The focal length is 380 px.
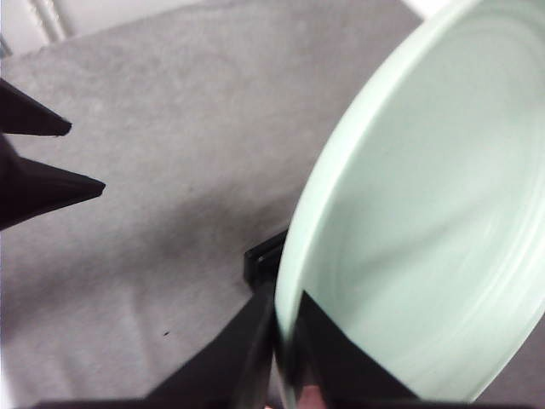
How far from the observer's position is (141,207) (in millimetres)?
483

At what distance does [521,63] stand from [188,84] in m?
0.506

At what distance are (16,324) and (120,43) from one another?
427 mm

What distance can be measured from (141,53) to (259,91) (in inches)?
7.65

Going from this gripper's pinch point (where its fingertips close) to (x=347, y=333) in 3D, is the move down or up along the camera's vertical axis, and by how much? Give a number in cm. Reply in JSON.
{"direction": "down", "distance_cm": 2.4}

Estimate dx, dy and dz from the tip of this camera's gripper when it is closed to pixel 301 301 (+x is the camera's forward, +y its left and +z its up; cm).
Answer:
(-1.9, -0.5, 0.3)

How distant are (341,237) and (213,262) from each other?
34.6 centimetres

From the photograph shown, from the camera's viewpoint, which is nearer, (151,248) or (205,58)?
(151,248)

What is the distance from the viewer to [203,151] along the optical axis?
0.528 m

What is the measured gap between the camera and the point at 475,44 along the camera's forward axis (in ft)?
0.407

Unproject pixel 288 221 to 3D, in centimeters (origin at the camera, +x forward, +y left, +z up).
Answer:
(49.0, -1.1, -2.4)

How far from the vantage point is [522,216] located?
200 millimetres

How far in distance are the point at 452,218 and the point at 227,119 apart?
1.414 feet

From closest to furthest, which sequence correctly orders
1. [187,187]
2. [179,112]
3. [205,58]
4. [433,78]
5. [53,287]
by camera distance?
[433,78], [53,287], [187,187], [179,112], [205,58]

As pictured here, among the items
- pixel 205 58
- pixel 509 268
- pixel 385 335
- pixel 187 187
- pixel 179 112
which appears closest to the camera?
pixel 385 335

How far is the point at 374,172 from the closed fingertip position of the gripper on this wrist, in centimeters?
5.0

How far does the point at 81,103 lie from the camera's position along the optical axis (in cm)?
54.7

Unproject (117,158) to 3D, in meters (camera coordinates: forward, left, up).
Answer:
(0.512, 0.216, 0.060)

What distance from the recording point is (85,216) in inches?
18.61

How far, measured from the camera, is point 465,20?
0.108 metres

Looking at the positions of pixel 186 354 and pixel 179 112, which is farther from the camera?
pixel 179 112

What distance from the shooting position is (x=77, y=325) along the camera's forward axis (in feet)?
1.361

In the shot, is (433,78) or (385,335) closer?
(433,78)

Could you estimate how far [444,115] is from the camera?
13.5 centimetres

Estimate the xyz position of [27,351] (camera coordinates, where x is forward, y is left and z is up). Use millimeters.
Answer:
(399, 261, -154)

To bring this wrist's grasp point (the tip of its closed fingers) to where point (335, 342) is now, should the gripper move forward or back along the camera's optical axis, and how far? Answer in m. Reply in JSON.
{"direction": "back", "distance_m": 0.039}

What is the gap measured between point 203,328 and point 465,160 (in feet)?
1.137
